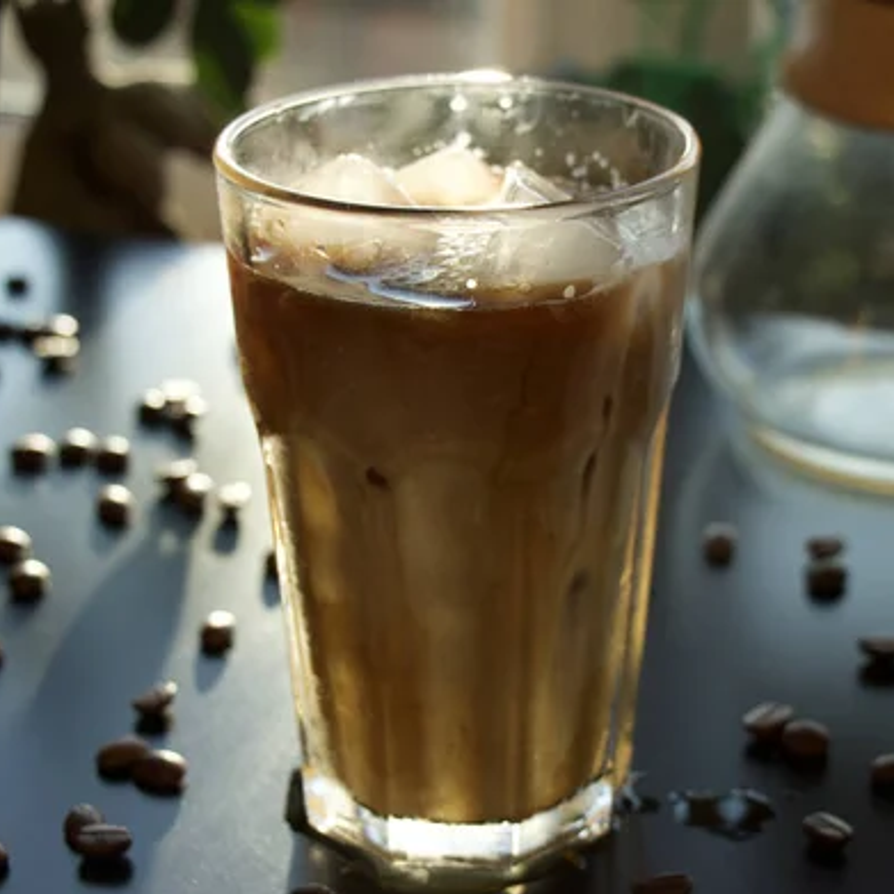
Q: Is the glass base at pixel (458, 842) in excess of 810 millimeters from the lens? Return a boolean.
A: false
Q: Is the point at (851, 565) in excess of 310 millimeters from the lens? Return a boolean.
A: true
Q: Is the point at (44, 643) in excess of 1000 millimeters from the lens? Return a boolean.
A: false
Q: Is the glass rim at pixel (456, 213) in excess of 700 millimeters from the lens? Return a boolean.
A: false
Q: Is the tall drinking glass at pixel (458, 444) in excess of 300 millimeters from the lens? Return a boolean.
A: true
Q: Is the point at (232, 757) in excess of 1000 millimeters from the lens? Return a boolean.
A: false
